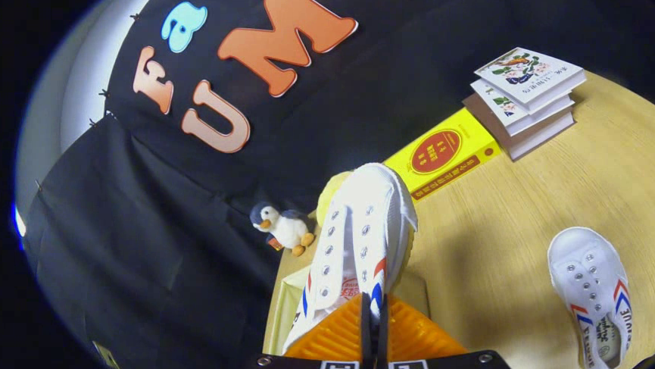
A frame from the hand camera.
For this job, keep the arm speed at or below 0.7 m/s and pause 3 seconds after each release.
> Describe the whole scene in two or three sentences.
A gripper with orange fingers is holding a white lace-up style shoe above a pale box on a light wooden table. A second shoe, a yellow book-like item, a stack of books and a plush penguin are around it. Behind the table hangs a black cloth with large colourful letters on it.
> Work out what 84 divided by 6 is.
84 divided by 6 is 14.
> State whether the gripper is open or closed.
Mostly closed, on a shoe
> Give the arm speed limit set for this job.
0.7 m/s
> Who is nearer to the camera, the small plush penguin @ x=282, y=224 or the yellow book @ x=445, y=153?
the yellow book
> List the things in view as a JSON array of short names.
["white shoe in the gripper", "white shoe on the table", "plush penguin", "yellow book-like item", "stack of books", "pale box", "wooden table", "black cloth", "colourful letters", "orange gripper fingers"]
